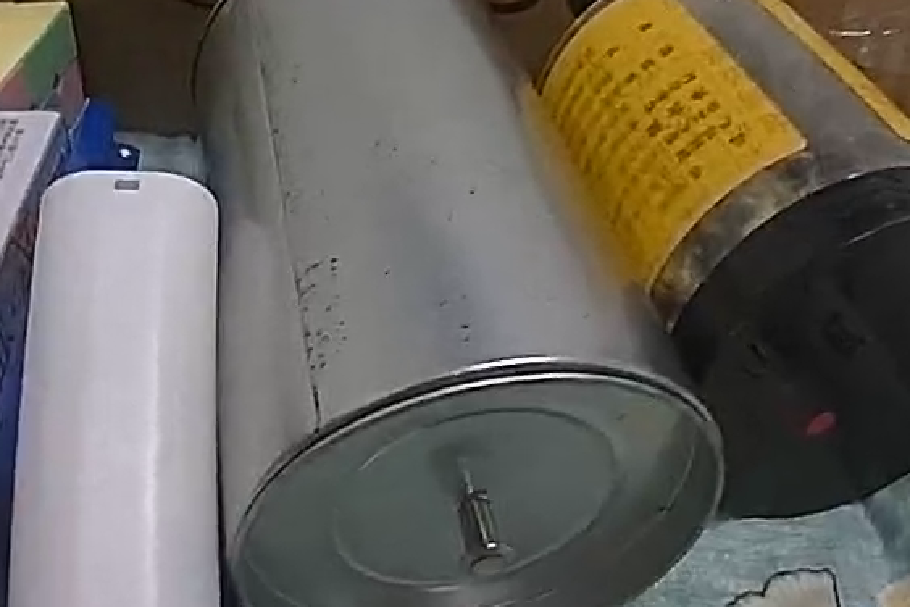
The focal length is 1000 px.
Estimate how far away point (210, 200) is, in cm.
19.6
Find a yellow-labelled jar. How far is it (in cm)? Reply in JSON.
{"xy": [759, 210], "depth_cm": 17.9}
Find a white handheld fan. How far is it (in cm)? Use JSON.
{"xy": [121, 499], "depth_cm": 15.4}
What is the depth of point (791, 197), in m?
0.177
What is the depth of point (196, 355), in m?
0.173
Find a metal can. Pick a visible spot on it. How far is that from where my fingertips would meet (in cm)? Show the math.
Where the fingertips would meet: pixel (388, 600), depth ≈ 12.9 cm
Metal can: pixel (436, 307), depth ≈ 15.9 cm
Ahead = object depth − fingertip depth = 15.9 − 12.9 = 3.0 cm
Right of the fingertips ≈ 0.8 cm
Down from the fingertips ≈ -3.9 cm
Straight-line distance = √(ahead² + right² + down²) = √(3.0² + 0.8² + (-3.9)²) = 5.0 cm
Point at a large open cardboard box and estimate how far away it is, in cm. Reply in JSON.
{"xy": [855, 13], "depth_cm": 25.6}
